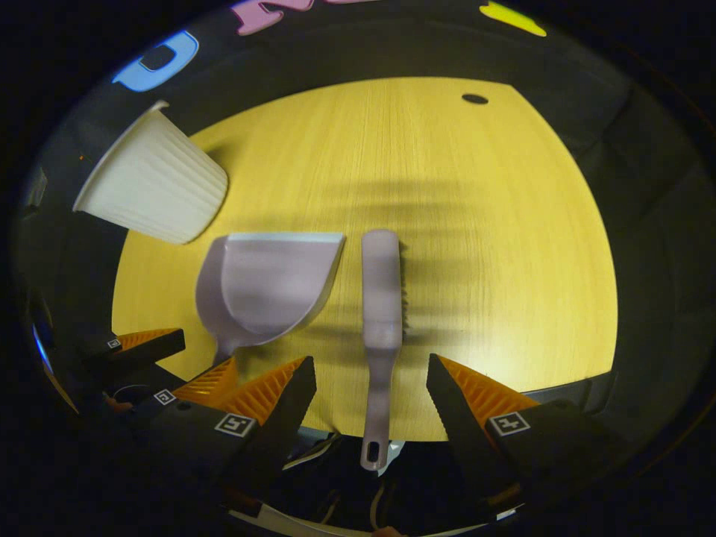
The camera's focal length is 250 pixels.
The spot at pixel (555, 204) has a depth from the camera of 23.6 cm.
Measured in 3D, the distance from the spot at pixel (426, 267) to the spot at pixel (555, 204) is 21.9 cm.
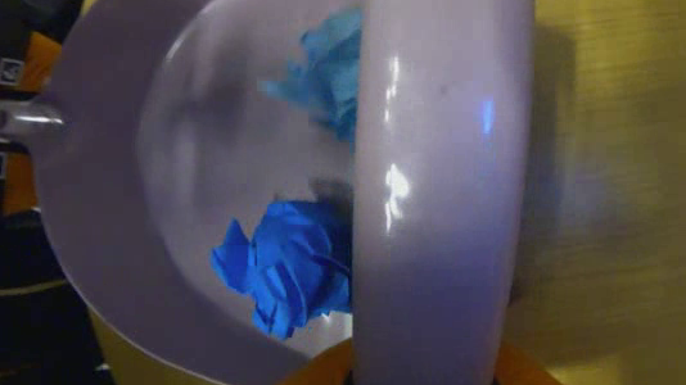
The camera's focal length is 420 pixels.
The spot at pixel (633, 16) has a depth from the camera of 10.4 cm.
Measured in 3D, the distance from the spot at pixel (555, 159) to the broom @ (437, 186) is 7.1 cm.
